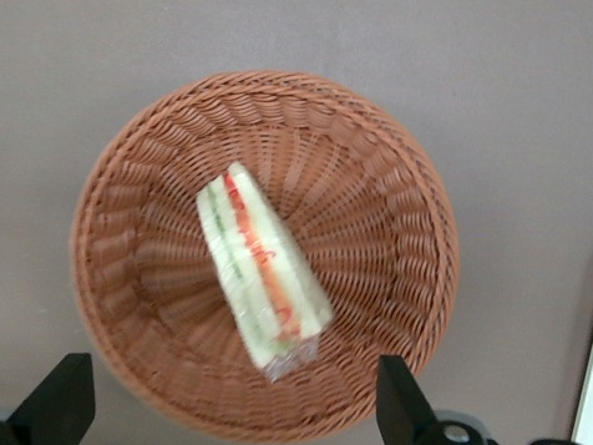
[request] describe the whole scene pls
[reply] A round brown wicker basket sits on a plain grey surface, seen from above. Inside it is a sandwich in clear wrap, with white bread and red and green filling showing. Two black gripper fingers poke in at the bottom of the frame.
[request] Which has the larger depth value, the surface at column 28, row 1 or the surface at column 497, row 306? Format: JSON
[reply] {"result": "surface at column 497, row 306"}
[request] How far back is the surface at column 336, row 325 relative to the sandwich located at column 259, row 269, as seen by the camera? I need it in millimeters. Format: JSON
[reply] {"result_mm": 96}
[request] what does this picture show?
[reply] A top-down view of a plastic-wrapped sandwich lying in a round woven basket on a grey surface, with black gripper fingers at the bottom edge.
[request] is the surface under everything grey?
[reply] Yes, plain grey.
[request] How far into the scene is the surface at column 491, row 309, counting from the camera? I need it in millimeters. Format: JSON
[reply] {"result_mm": 432}
